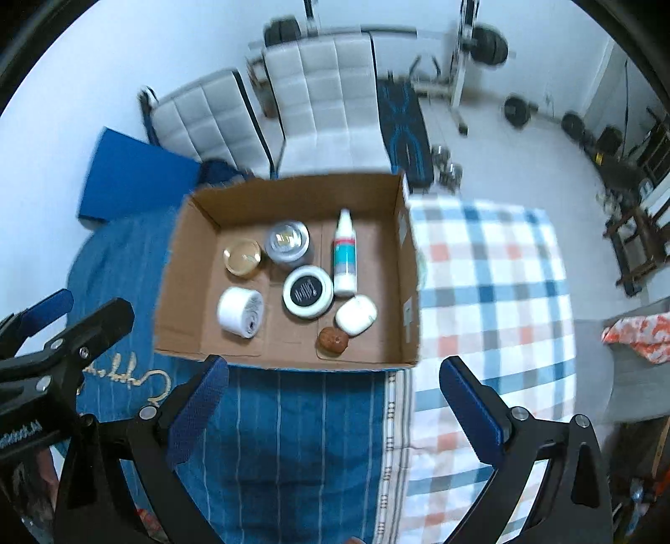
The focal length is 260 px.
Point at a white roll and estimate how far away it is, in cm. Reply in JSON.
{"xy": [240, 312], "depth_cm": 31.2}
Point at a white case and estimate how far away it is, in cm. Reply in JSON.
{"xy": [356, 315], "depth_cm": 33.2}
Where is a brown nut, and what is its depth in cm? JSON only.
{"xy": [333, 340], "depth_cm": 32.2}
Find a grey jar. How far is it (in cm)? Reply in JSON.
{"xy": [288, 241], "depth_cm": 35.3}
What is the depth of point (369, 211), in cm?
39.0
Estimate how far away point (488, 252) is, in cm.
36.2
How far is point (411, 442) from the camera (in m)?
0.29
